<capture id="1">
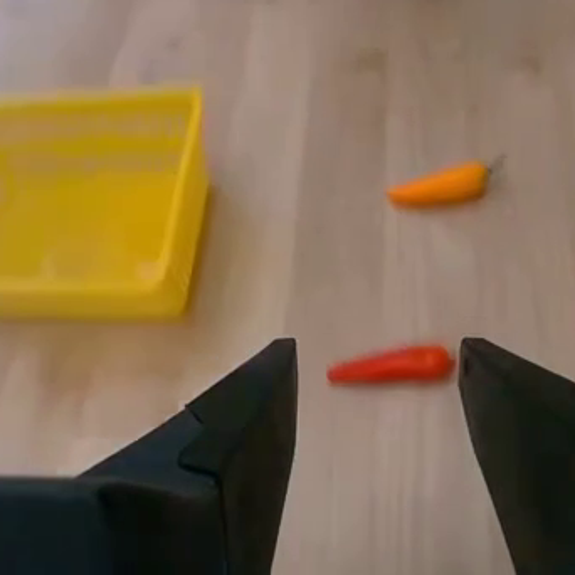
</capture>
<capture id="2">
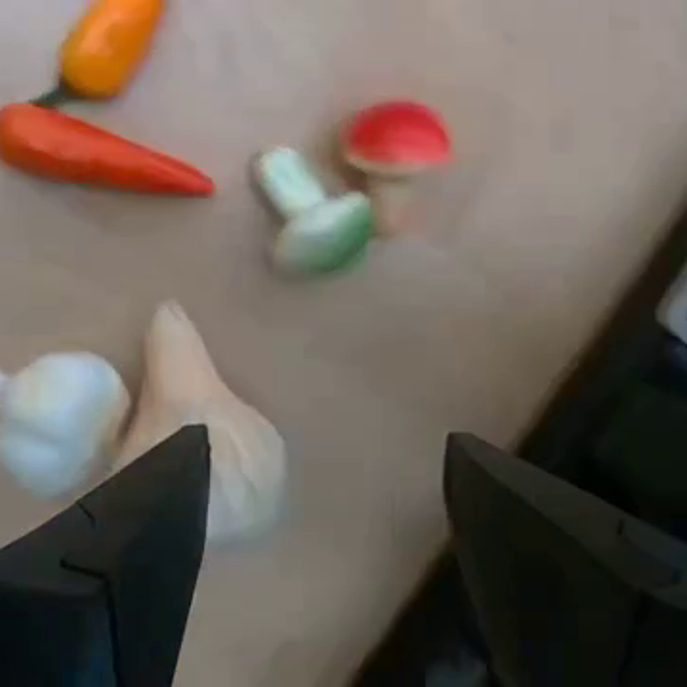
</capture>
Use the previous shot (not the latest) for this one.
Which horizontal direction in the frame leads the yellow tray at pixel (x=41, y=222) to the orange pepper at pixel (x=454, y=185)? right
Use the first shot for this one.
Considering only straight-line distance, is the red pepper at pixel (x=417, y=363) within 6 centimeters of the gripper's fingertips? no
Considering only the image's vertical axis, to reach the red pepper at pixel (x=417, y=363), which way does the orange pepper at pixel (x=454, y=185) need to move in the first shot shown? down
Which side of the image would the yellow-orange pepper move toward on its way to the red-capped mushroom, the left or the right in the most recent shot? right
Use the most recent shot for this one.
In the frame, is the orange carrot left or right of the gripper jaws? left
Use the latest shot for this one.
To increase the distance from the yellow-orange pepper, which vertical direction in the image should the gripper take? down
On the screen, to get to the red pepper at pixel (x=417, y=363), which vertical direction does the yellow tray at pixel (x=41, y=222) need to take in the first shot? down
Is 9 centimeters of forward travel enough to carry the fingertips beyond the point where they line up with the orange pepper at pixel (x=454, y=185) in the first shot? no
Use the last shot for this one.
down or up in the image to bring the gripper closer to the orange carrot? up
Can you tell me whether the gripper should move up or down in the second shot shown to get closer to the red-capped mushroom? up
